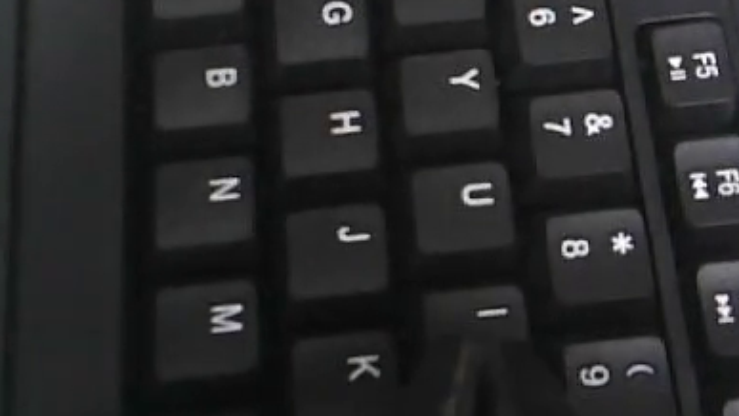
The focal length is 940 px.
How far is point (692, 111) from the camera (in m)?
0.141
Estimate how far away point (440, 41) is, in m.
0.148
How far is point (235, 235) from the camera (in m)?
0.137
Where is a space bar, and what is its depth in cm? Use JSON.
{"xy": [63, 409], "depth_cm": 13.1}
